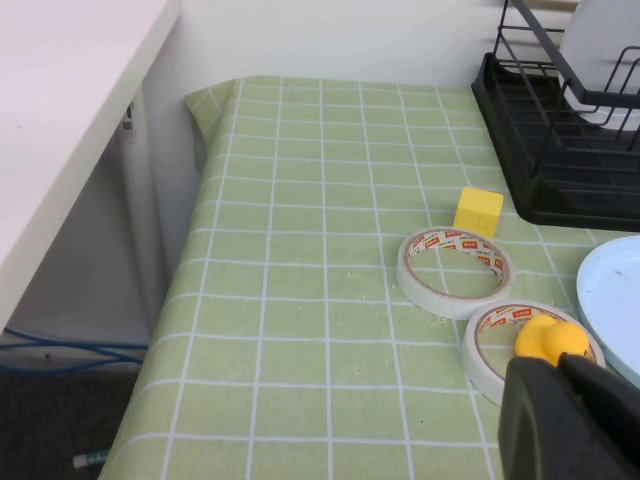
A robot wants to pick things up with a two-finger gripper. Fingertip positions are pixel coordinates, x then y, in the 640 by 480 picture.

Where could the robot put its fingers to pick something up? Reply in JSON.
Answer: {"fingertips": [[517, 320], [616, 364]]}

